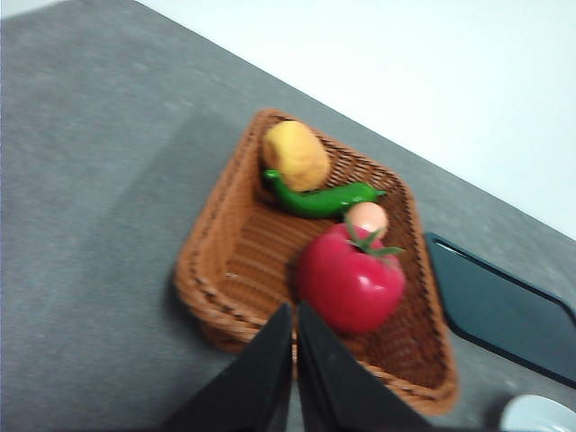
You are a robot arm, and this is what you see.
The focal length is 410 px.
In terms of distance from the camera, by what margin does the spot at pixel (525,241) exceed the spot at pixel (103,356) in mm?
Answer:
492 mm.
how far away is the spot at pixel (162,213) from the camera in this shot
Answer in mm.
Answer:
335 mm.
What's the camera depth reading for the spot at pixel (438,13) in mm?
Answer:
636 mm.
Which sits closer to the camera, the spot at pixel (369,165) or the spot at pixel (323,98), in this frame?
Answer:
The spot at pixel (369,165).
Let me know the depth of the spot at pixel (212,390). Answer in mm.
Answer:
78 mm.
